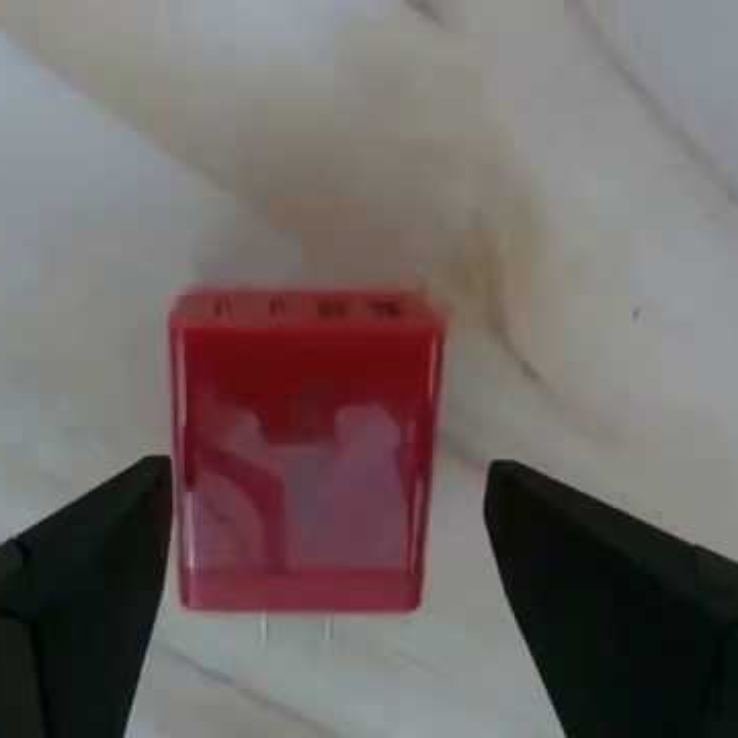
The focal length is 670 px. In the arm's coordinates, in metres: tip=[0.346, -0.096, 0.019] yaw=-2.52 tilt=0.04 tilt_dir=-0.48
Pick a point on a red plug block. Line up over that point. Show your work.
Red plug block: at (306, 367)
Going straight down, the gripper lands at: (335, 486)
Error right in the picture ≈ -0.005 m
Error up in the picture ≈ 0.022 m
Picture right, in the arm's axes = (cos(yaw), sin(yaw)) = (cos(-2.52), sin(-2.52)) = (-0.813, -0.582)
Picture up, in the arm's axes = (-sin(yaw), cos(yaw)) = (0.582, -0.813)
Move = error right * picture right + error up * picture up = -0.005 * (-0.813, -0.582) + 0.022 * (0.582, -0.813) = (0.017, -0.015) m
Goal = tip + move = (0.346, -0.096) + (0.017, -0.015) = (0.363, -0.111) m
Distance to move = sqrt(0.017^2 + (-0.015)^2) = 0.023 m
Lined up before moving (within 0.02 m)? 0.023 >= 0.02, so no
